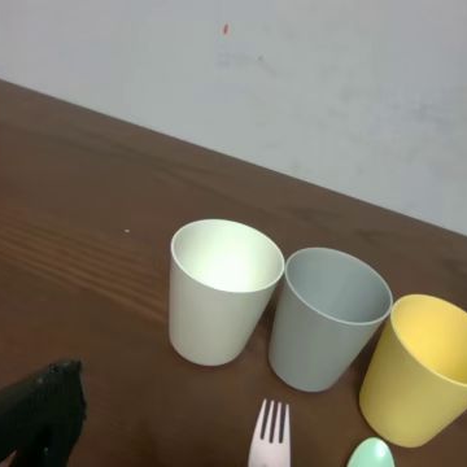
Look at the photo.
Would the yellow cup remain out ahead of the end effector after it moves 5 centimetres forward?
yes

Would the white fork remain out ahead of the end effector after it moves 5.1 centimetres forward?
yes

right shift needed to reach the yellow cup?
yes

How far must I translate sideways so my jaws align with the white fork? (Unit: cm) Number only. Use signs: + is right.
-0.5

